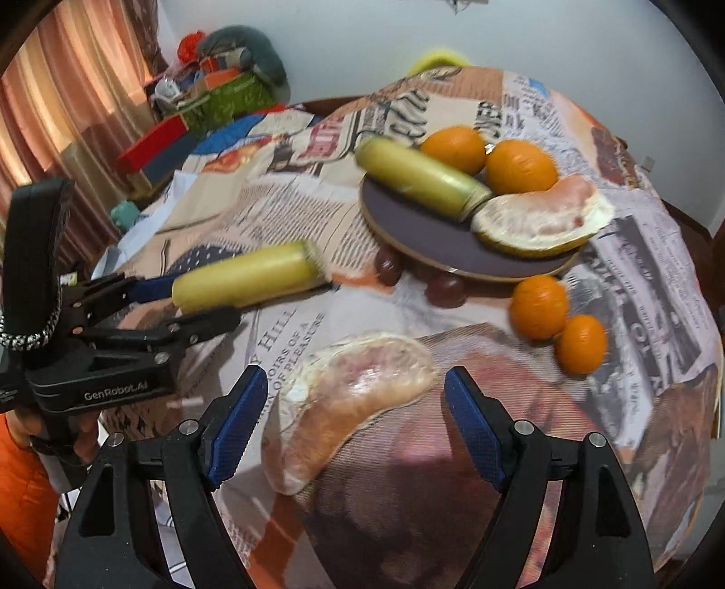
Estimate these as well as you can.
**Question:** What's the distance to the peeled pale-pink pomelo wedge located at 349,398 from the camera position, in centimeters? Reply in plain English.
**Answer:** Approximately 12.9 cm.

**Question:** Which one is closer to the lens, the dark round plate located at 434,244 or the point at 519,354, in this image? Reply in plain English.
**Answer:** It's the point at 519,354.

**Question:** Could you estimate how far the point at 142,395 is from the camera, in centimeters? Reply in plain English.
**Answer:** Approximately 9.4 cm.

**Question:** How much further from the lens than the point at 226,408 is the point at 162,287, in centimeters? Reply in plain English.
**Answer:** The point at 162,287 is 9.9 cm farther back.

